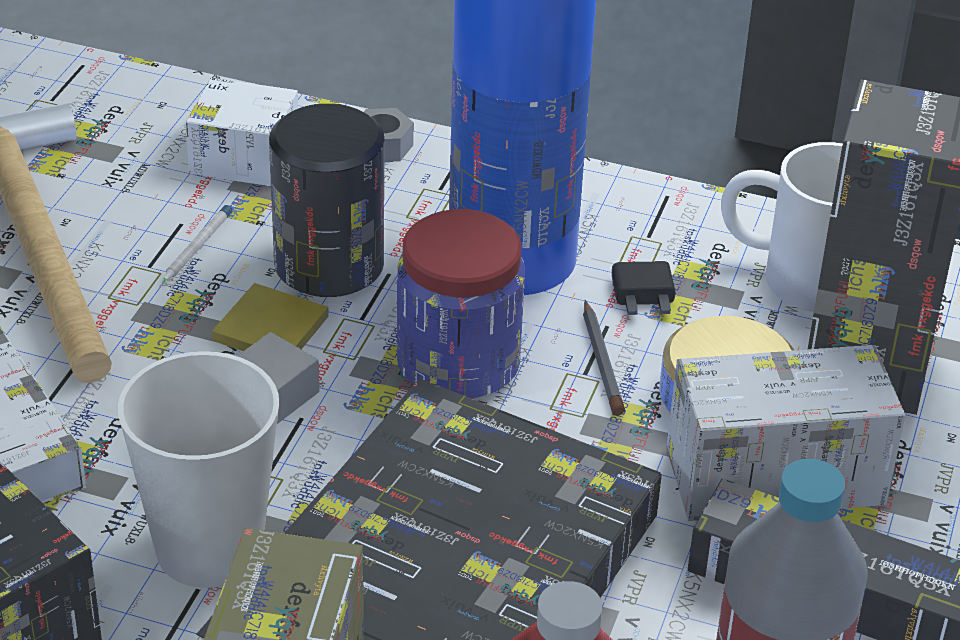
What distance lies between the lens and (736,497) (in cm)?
122.2

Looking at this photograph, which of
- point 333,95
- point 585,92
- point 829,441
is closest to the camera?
point 829,441

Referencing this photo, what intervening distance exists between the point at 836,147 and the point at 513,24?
25.9 cm

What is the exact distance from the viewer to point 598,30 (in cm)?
332.8

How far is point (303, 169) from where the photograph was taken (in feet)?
4.387

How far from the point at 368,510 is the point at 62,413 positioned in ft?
0.747

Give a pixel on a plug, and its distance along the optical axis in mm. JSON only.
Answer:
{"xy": [643, 285], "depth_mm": 1403}

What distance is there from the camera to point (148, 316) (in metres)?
1.386

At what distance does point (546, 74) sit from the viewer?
51.31 inches

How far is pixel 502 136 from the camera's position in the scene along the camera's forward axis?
4.372 ft

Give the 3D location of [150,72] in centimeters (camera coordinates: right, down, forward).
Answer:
(-24.9, -18.7, 160.5)

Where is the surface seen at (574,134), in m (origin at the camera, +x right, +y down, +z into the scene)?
(0.060, -0.118, 1.350)

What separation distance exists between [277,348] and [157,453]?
8.23 inches

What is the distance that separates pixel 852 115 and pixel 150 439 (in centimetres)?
44.8

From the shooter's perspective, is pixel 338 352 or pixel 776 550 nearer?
pixel 776 550

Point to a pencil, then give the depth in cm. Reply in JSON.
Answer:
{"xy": [603, 360], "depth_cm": 135.4}

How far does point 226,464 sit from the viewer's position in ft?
3.712

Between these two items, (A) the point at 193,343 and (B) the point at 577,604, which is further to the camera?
(A) the point at 193,343

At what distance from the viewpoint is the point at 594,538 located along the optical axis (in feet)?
3.920
